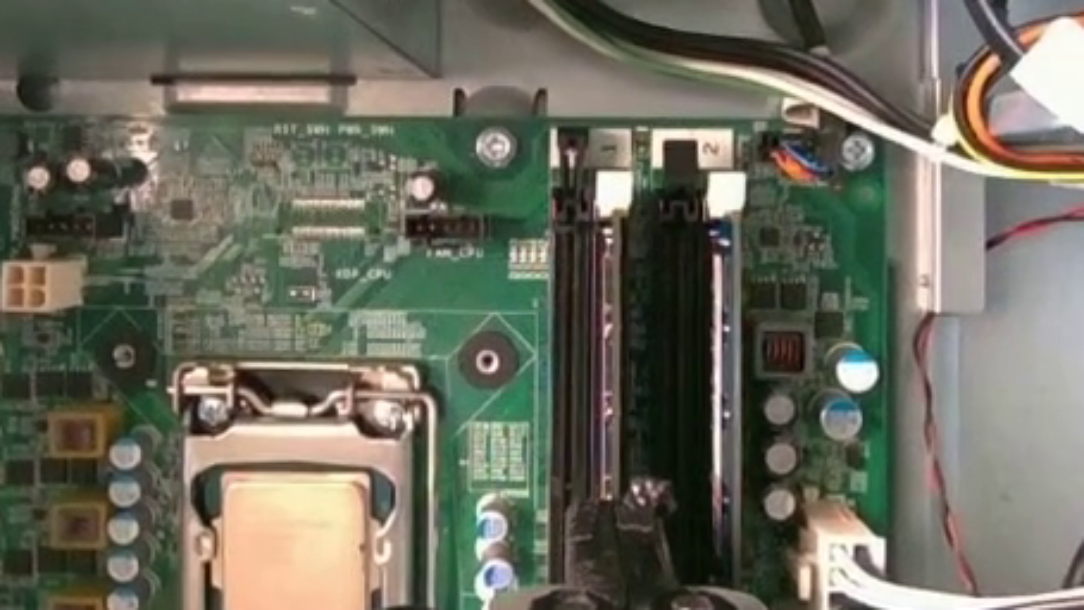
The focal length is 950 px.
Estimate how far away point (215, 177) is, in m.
0.194
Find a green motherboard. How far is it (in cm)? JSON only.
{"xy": [346, 187], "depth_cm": 19.3}
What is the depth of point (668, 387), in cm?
18.0
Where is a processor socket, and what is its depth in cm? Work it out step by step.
Location: (291, 544)
Opposite edges: (182, 525), (437, 515)
Size in the image = sqrt((437 - 182)^2 + (525 - 515)^2) = 255 px
True size: about 5.0 cm
Distance from the camera = focal length * true size / size in the image = 950 * 5.0 / 255 = 18.6 cm
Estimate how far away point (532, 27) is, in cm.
20.1
